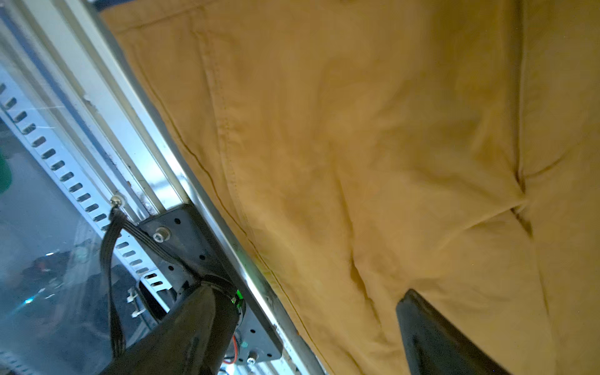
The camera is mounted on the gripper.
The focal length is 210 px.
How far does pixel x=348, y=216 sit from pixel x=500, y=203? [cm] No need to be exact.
approximately 10cm
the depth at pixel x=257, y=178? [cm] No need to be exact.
approximately 15cm
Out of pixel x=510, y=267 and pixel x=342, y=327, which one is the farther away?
pixel x=342, y=327
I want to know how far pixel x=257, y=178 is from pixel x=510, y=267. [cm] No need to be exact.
approximately 20cm
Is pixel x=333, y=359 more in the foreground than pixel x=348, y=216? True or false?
false
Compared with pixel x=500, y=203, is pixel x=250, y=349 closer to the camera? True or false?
false
